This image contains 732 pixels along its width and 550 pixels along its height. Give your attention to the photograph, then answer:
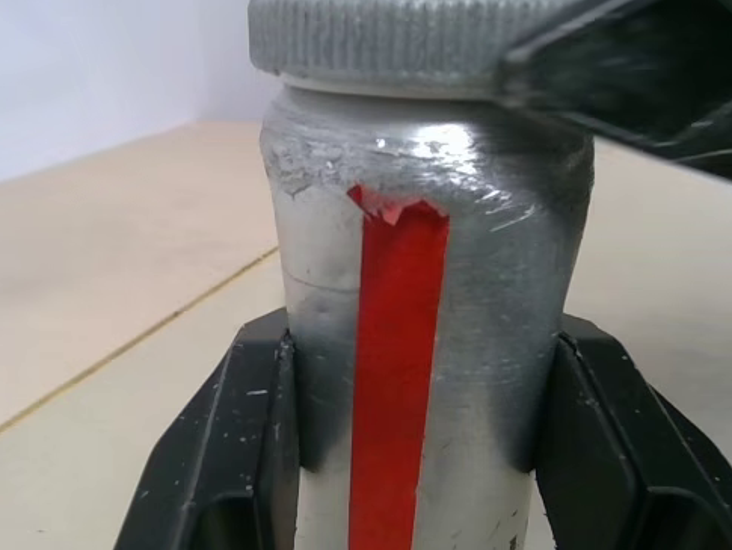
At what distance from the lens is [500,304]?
68 millimetres

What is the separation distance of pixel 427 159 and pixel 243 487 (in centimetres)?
3.9

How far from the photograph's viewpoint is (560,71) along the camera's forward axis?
58 millimetres

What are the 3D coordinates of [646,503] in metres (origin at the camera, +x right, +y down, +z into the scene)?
(0.029, 0.023, 0.060)

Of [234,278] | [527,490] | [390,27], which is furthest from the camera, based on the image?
[234,278]

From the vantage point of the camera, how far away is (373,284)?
6.8 cm

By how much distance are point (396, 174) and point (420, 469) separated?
39 millimetres

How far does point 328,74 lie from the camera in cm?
6.4

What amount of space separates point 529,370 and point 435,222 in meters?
0.025

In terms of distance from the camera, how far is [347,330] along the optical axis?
7.3 cm

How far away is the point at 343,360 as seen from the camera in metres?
0.075

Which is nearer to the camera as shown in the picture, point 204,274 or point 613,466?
point 613,466

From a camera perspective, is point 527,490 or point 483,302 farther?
point 527,490

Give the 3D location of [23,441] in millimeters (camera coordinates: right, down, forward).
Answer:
(-137, 67, 231)

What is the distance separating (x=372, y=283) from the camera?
0.223ft

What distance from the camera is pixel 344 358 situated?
0.075 metres

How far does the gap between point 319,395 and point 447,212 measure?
0.032 metres

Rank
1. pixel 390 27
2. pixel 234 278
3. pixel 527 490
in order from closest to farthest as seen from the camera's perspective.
1. pixel 390 27
2. pixel 527 490
3. pixel 234 278

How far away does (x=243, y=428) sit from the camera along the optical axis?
2.59 inches

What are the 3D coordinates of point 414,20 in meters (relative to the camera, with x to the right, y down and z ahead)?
(0.005, -0.025, 0.059)

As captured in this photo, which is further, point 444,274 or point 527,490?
point 527,490

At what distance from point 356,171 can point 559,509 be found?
5.2 cm
